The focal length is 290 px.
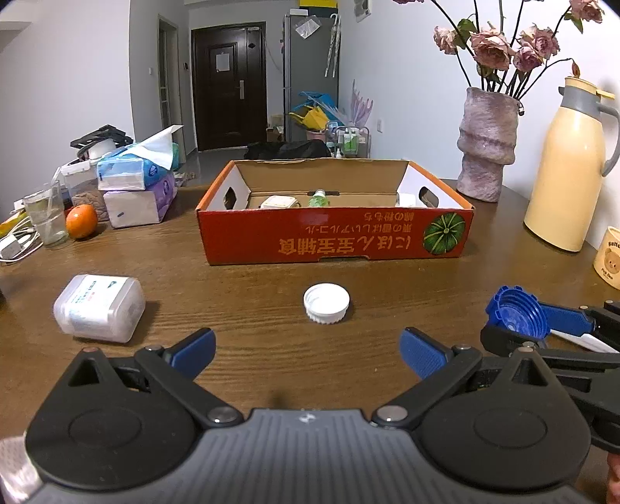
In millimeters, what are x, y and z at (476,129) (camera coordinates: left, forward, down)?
(-335, 468, -259)

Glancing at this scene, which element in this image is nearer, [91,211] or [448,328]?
[448,328]

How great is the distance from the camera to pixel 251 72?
3737mm

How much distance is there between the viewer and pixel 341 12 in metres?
2.061

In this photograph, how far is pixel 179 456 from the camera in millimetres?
42

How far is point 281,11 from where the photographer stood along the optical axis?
3189 mm

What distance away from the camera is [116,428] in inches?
1.76

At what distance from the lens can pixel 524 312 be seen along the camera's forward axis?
0.169m

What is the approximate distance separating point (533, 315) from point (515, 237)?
31.5cm

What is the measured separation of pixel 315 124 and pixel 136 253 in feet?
7.860

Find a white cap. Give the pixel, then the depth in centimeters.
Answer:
(326,303), 25.5 centimeters

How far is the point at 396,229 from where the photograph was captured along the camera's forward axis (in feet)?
1.034

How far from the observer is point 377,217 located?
30.4cm

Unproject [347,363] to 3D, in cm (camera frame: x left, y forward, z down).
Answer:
(-3.1, 21.7, 8.3)

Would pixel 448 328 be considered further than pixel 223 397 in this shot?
Yes

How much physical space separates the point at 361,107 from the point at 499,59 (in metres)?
1.940

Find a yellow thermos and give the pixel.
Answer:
(570, 167)

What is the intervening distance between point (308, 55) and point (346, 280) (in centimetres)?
290.4

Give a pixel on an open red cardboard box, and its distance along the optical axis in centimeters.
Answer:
(335, 237), 31.6 centimeters

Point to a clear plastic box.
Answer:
[99,308]

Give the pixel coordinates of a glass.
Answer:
(49,217)

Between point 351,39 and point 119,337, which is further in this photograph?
point 351,39
